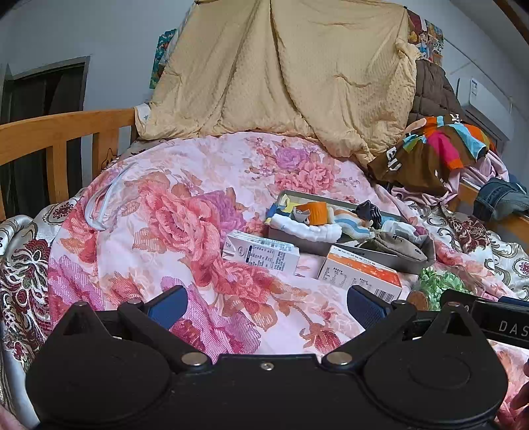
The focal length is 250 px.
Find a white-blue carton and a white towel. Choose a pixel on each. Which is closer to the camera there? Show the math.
White-blue carton: pixel (261, 254), depth: about 36.6 cm
White towel: pixel (307, 228), depth: about 41.4 cm
Comparison: 36.6 < 41.4
Answer: white-blue carton
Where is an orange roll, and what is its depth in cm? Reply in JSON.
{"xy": [314, 211], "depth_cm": 43.9}
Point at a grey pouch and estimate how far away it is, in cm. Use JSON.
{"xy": [396, 248], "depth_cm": 43.3}
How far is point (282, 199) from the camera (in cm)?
64.3
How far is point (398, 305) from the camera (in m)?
0.093
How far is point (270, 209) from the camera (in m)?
0.512
